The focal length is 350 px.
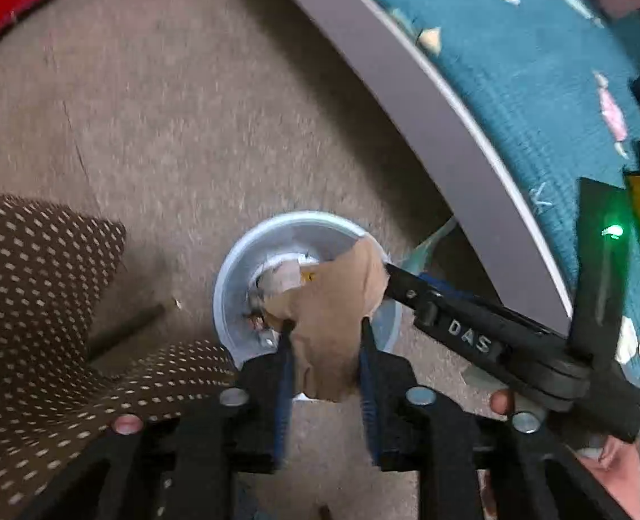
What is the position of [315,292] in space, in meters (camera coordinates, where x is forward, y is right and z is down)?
(0.116, -0.002, 0.011)

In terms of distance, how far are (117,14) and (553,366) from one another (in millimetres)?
1150

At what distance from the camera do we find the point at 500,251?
0.420m

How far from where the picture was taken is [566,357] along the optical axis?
105 millimetres

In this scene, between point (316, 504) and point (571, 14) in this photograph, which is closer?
point (571, 14)

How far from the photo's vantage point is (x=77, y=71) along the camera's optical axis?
649mm

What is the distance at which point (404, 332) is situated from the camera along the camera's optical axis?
73.8 centimetres

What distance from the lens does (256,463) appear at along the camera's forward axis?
0.067m

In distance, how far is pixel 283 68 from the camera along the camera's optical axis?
2.421 feet

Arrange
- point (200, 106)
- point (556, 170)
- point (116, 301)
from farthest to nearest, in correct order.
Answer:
point (200, 106), point (116, 301), point (556, 170)

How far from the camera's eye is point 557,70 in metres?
0.353

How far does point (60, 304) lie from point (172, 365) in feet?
0.310

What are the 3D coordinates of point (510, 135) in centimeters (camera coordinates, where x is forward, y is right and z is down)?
(32.8, 21.4, -13.7)

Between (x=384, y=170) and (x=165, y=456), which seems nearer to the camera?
(x=165, y=456)

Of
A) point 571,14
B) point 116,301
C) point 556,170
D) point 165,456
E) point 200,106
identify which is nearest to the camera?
point 165,456

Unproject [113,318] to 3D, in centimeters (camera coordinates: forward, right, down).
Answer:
(62.9, -43.3, 12.7)

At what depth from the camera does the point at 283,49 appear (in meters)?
0.743

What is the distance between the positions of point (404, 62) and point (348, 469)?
0.797m

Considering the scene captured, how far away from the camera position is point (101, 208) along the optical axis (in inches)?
25.34

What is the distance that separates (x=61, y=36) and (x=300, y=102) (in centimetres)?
78.3

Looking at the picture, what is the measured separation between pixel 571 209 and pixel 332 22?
0.427 meters

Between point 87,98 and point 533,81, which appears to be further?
point 87,98

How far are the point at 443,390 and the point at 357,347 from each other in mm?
749
